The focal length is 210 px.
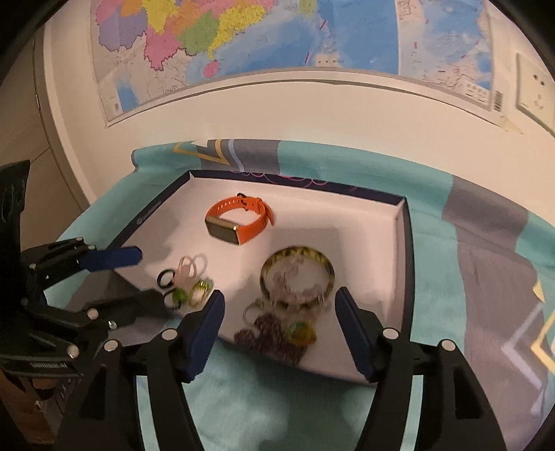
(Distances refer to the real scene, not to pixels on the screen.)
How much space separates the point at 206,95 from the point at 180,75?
79mm

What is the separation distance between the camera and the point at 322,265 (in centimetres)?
17.6

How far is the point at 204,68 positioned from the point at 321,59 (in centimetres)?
19.5

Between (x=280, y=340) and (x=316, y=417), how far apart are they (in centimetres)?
6.2

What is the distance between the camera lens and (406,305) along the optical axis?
0.420 feet

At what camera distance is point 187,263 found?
0.664 feet

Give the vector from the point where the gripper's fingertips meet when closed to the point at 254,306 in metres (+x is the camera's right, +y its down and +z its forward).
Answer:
(-0.021, 0.017, 0.037)

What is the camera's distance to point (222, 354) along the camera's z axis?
0.140m

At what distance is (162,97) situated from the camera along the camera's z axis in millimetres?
319

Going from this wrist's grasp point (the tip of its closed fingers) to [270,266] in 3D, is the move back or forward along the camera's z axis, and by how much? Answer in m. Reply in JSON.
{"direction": "forward", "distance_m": 0.054}

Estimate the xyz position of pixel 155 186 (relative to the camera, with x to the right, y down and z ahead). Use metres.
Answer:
(-0.229, -0.099, 0.341)

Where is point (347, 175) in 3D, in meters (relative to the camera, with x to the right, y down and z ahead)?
(0.094, -0.089, 0.273)

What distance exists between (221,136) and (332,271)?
308mm

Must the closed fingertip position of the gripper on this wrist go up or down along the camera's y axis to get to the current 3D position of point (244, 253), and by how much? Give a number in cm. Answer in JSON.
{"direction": "up", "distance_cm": 2.3}

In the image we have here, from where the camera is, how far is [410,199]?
246mm

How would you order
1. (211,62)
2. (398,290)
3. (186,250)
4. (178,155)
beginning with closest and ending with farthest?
1. (398,290)
2. (186,250)
3. (211,62)
4. (178,155)

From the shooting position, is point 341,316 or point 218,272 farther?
point 218,272

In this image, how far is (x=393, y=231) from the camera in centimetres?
20.6

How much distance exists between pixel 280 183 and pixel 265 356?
0.631ft

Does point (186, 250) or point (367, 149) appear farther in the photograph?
point (367, 149)

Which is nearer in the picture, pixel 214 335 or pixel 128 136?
pixel 214 335

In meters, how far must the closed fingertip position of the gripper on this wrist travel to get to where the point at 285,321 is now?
0.026

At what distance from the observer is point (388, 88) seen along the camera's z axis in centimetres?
18.7

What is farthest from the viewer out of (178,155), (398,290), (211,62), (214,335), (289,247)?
(178,155)

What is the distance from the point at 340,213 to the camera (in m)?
0.231

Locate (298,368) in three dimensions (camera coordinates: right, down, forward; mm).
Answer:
(14, 89, 128)

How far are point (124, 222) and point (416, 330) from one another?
394 mm
